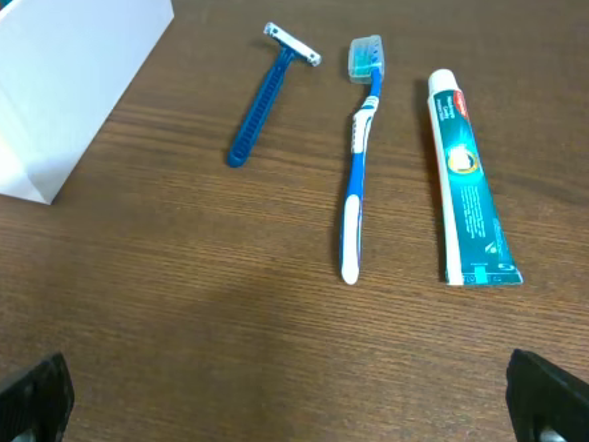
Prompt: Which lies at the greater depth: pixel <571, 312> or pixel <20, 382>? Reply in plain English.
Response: Between pixel <571, 312> and pixel <20, 382>, the more distant from the lens is pixel <571, 312>.

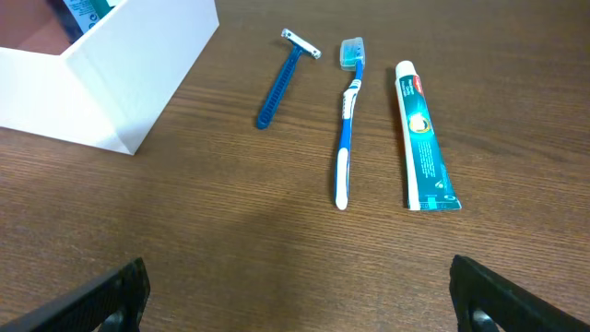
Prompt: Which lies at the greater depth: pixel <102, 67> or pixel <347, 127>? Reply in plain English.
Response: Between pixel <102, 67> and pixel <347, 127>, the more distant from the lens is pixel <347, 127>.

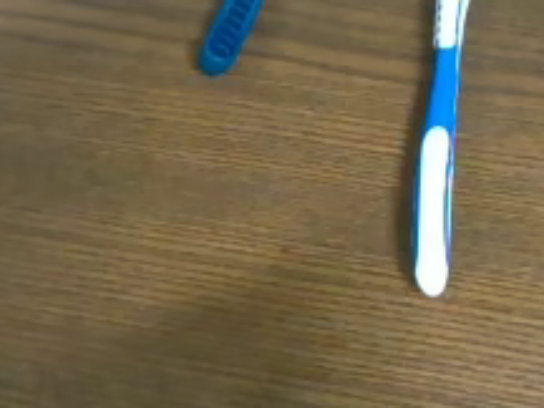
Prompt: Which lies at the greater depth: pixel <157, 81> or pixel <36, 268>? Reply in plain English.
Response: Between pixel <157, 81> and pixel <36, 268>, the more distant from the lens is pixel <157, 81>.

